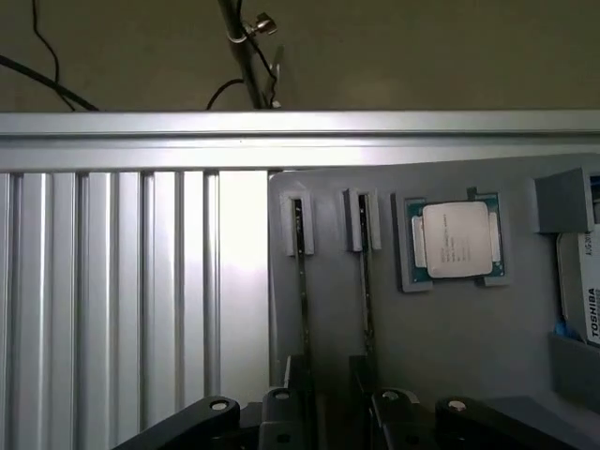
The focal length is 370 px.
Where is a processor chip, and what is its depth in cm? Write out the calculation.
Position in the image: (459, 250)
Edge pixels: (457, 201), (462, 276)
Size in pixels = √((462 - 457)² + (276 - 201)²) = 75 px
Real size ≈ 4.2 cm
Depth = focal length × real size / size in pixels = 370 × 4.2 / 75 = 20.7 cm
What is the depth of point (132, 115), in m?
0.228
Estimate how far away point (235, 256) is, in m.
0.227
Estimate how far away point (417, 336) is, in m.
0.218
